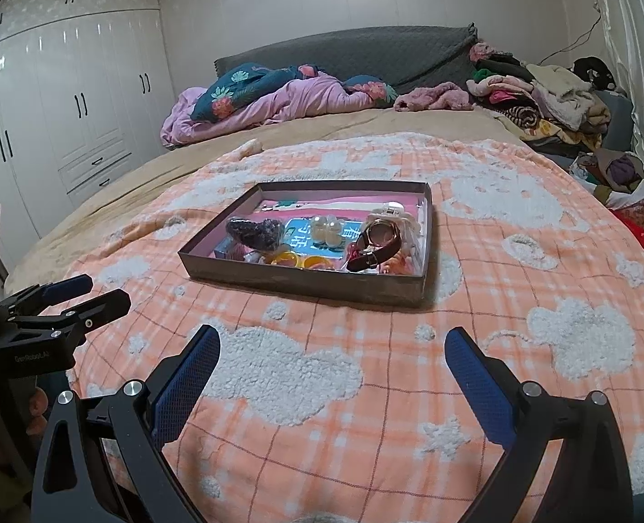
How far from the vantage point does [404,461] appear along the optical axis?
0.15m

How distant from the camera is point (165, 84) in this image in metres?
2.18

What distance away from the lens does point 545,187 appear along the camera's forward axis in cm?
40.3

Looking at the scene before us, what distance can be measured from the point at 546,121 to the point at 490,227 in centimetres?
144.6

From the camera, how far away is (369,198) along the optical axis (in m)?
0.44

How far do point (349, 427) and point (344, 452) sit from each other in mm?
21

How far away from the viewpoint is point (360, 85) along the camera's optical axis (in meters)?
1.37

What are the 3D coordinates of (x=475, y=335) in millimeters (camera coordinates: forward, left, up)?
(212, -134, -66)

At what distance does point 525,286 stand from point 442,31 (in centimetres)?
217.4

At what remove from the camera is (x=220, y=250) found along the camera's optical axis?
0.33 m

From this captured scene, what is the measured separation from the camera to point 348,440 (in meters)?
0.17

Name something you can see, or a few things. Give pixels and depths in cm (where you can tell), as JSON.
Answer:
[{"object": "grey headboard", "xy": [349, 51], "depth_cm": 165.3}, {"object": "bed", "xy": [380, 131]}]

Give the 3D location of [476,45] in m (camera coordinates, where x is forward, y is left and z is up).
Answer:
(1.279, -1.066, 1.502)

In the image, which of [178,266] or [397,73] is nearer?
[178,266]

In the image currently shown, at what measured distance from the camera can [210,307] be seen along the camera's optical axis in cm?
30.1

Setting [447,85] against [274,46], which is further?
[274,46]

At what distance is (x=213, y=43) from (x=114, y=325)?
111.47 inches

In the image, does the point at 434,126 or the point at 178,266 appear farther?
the point at 434,126
